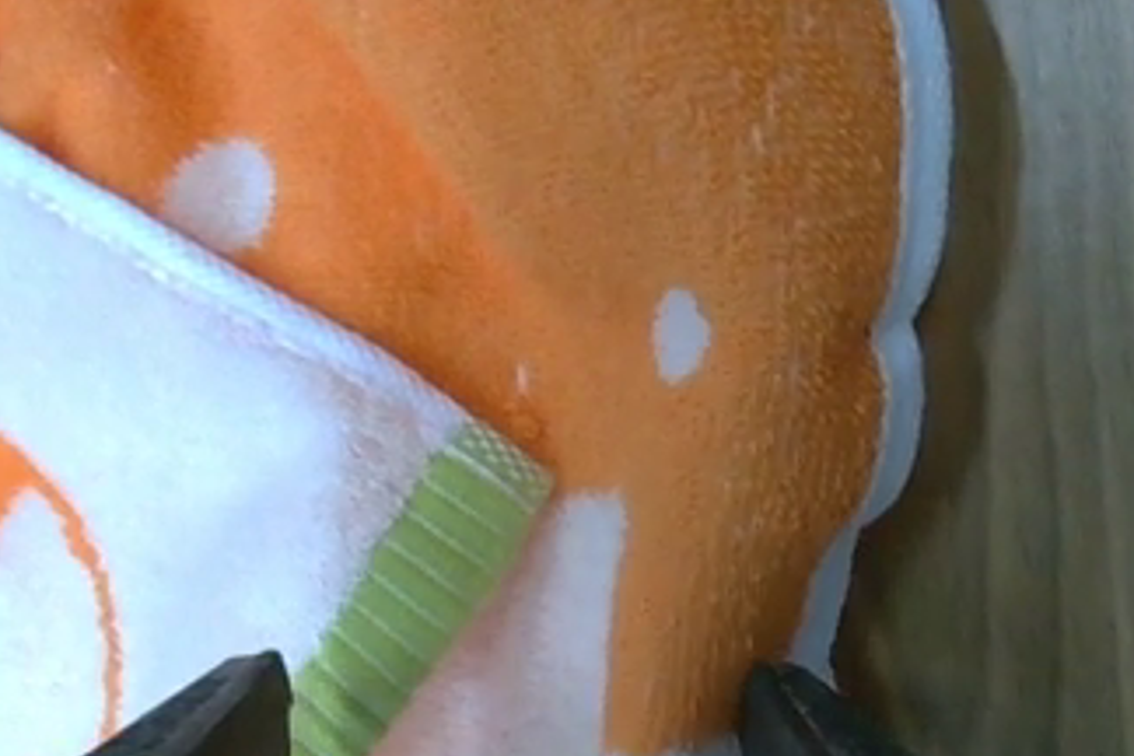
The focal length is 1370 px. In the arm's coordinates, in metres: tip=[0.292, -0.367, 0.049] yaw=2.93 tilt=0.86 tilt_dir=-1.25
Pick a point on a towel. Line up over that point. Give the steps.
Towel: at (117, 183)
Spot straight below the gripper: (575, 654)
Offset right in the image: about -0.059 m
Offset up in the image: about 0.056 m
Image right, in the arm's axes = (cos(yaw), sin(yaw)) = (cos(2.93), sin(2.93)) = (-0.978, 0.210)
Image up, in the arm's axes = (-sin(yaw), cos(yaw)) = (-0.210, -0.978)
Move = offset right * image right + offset up * image up = -0.059 * (-0.978, 0.210) + 0.056 * (-0.210, -0.978) = (0.046, -0.067) m
Goal = tip + move = (0.292, -0.367) + (0.046, -0.067) = (0.338, -0.434) m
Length of the move = sqrt(0.046^2 + (-0.067)^2) = 0.081 m
Lined up to begin with (within 0.02 m)? 0.081 >= 0.02, so no
